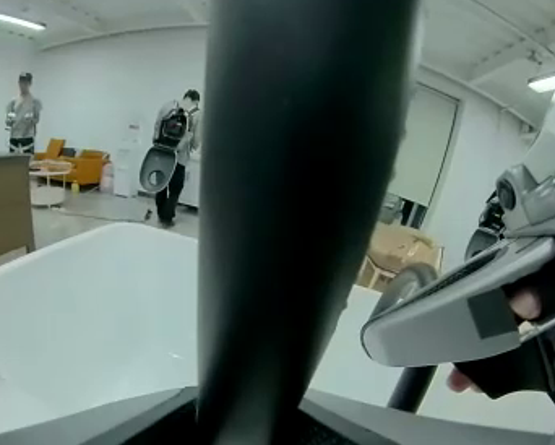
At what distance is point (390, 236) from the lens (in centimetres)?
231.0

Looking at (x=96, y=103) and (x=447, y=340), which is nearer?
(x=447, y=340)

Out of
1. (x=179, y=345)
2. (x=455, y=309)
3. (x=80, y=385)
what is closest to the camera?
(x=455, y=309)

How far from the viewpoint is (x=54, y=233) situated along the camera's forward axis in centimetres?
169.6

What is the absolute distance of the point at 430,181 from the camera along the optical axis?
349.8 centimetres

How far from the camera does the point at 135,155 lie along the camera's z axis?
3338mm

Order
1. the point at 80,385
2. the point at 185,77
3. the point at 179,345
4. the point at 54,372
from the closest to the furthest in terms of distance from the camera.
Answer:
the point at 54,372
the point at 80,385
the point at 179,345
the point at 185,77

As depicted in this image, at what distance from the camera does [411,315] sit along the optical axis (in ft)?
0.350

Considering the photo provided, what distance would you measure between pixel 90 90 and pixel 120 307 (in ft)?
14.499

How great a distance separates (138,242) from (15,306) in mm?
463

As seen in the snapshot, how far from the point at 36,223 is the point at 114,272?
212.5cm

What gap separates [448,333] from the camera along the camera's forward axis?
0.312ft

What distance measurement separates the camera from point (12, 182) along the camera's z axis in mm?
890

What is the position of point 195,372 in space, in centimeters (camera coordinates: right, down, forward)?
(-27.9, 52.7, 72.6)

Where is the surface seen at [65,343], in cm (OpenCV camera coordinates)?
(-54.4, 29.8, 43.9)

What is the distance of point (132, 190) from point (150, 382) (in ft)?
11.624

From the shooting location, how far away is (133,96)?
10.747ft

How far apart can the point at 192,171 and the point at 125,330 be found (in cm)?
269.5

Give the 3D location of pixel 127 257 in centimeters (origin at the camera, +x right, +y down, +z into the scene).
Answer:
(-51.6, 10.8, 74.4)

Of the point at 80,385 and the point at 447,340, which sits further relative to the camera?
the point at 80,385

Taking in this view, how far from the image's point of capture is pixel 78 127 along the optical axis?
3375 mm

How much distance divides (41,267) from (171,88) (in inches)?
143.30

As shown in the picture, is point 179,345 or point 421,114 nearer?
point 179,345
